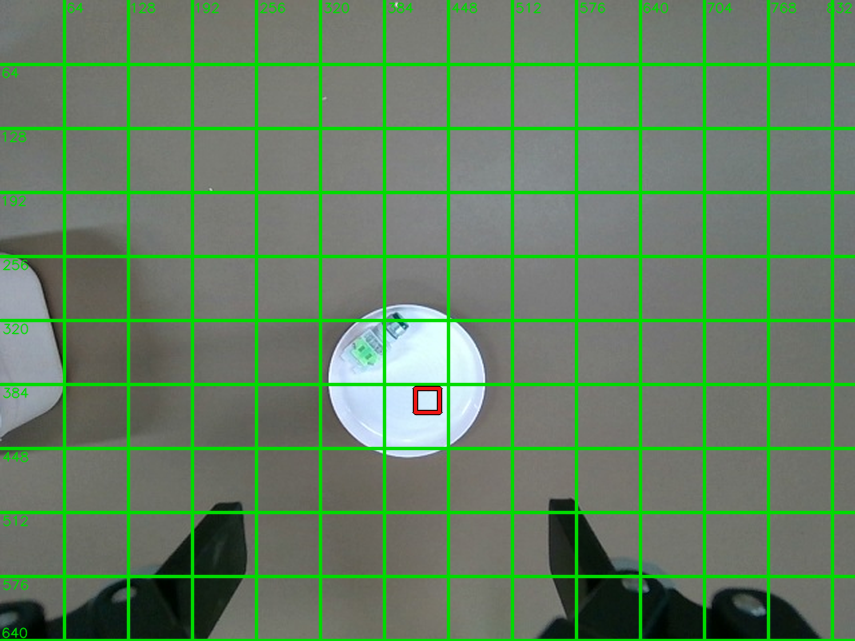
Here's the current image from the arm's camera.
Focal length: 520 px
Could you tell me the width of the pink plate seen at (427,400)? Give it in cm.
18.6 cm.

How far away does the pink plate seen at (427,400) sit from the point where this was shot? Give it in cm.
62.7 cm.

